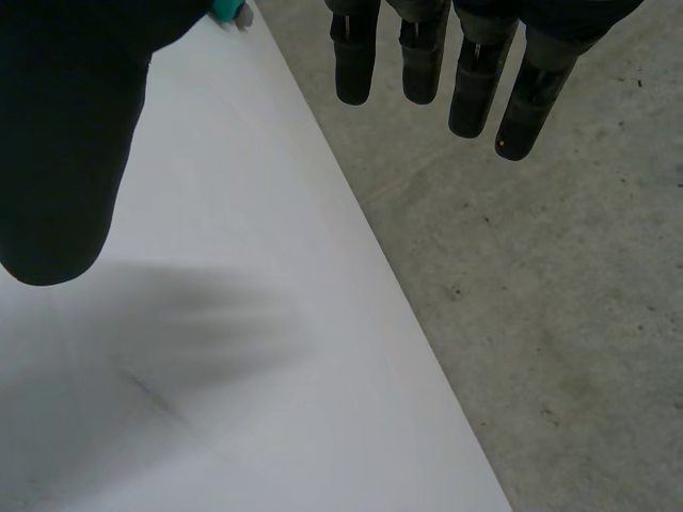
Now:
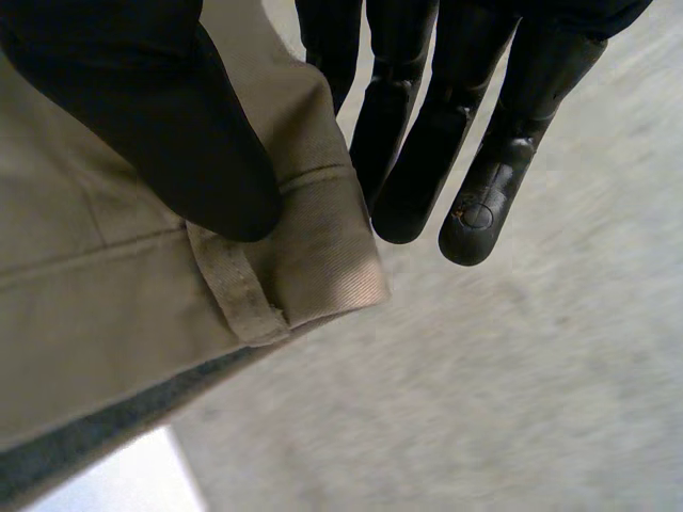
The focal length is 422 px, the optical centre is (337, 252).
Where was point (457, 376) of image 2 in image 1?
out of view
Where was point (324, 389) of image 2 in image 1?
[595, 275]
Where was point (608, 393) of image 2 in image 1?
out of view
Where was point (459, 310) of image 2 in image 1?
out of view
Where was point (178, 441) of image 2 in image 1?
[420, 319]
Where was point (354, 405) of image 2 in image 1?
[634, 294]
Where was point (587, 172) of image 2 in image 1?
out of view
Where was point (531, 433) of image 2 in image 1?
out of view
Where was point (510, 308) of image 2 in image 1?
out of view
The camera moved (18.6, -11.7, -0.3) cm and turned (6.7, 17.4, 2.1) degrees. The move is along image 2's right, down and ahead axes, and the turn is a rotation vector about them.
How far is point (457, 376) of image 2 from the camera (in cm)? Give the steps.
Same point in image 1: out of view, so can't triangulate
Depth by eye ~ 60.7 cm
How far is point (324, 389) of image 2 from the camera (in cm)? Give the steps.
Same point in image 1: (595, 275)
Lens distortion: small
With the camera's turn undone = (595, 275) rotated by (-6.7, -17.4, -2.1) degrees = (446, 313)
Shift in x = 446 - 324 = 122 px
Pixels from centre = 446 - 337 = 109 px
Depth = (focal length * move right - pixels from centre * move ahead) / shift = (422 * 18.6 - 109 * (-0.3)) / 122 = (7849.2 - (-32.7)) / 122 = 7881.9 / 122 = 64.6 cm
